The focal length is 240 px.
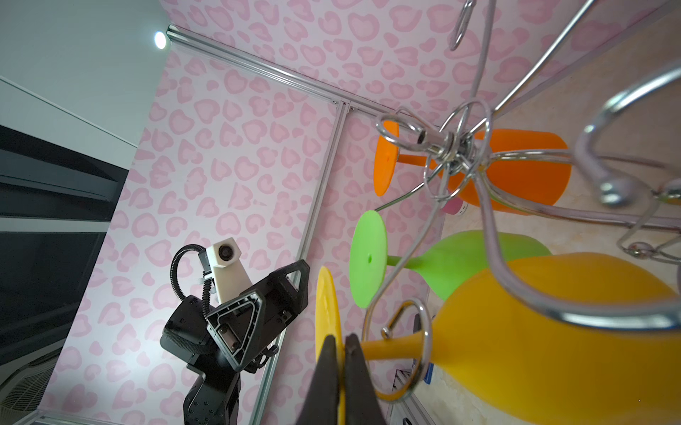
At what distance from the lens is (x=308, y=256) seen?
0.742 meters

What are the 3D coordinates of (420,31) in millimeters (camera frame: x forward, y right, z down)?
(503, 172, -361)

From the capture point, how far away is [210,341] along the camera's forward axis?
0.332m

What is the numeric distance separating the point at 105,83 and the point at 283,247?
1.989 meters

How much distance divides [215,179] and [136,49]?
1.921 m

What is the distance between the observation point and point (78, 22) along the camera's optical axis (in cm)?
141.8

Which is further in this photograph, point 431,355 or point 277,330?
point 277,330

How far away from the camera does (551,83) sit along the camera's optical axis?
0.484 m

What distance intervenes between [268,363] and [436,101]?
2.813 feet

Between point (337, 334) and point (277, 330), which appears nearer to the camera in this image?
point (337, 334)

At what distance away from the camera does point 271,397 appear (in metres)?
0.697

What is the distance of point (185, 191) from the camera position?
710mm

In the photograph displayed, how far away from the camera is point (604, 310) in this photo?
0.259 feet

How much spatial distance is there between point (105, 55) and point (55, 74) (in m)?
0.336

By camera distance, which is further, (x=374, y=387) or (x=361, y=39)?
(x=361, y=39)

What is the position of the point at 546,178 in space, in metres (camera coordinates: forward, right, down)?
(0.217, 0.190, -0.030)

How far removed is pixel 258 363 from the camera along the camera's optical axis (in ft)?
1.135

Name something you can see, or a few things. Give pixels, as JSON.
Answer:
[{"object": "wine glass rack", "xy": [451, 145]}, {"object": "ceiling lamp", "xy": [160, 40]}]
